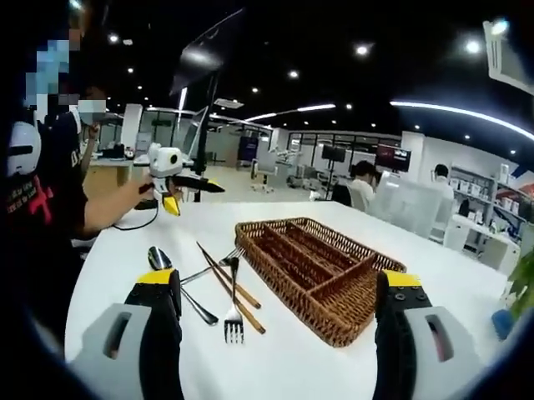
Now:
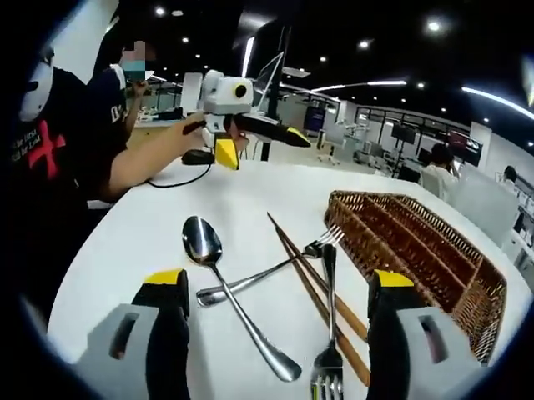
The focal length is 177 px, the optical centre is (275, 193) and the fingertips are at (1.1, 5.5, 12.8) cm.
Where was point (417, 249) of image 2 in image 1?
[298, 256]
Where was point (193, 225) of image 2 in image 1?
[154, 251]
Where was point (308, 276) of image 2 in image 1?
[220, 275]
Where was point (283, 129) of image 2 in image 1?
[204, 182]
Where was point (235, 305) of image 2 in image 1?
[182, 290]
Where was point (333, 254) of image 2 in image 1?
[236, 263]
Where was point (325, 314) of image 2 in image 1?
[230, 293]
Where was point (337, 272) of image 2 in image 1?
[238, 272]
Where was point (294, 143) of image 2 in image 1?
[214, 190]
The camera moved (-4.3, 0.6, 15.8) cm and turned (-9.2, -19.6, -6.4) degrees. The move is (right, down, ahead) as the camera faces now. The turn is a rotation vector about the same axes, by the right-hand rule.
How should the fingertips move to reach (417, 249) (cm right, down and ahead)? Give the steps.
Same point in image 1: (298, 256)
Lens distortion: too large to triangulate
Estimated depth ≈ 17.7 cm
Right of the camera ≈ 19.6 cm
Down from the camera ≈ 7.8 cm
From the fingertips = (right, down, depth) - fingertips = (19.6, 7.8, 17.7) - (1.1, 5.5, 12.8) = (18.5, 2.3, 4.9) cm
Between the fingers? no
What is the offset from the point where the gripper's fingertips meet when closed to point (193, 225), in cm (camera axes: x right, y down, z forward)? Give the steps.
Same point in image 1: (154, 251)
Lens distortion: too large to triangulate
Estimated depth ≈ 18.6 cm
Right of the camera ≈ -9.4 cm
Down from the camera ≈ 3.7 cm
From the fingertips = (right, down, depth) - fingertips = (-9.4, 3.7, 18.6) - (1.1, 5.5, 12.8) = (-10.5, -1.8, 5.8) cm
Between the fingers? no
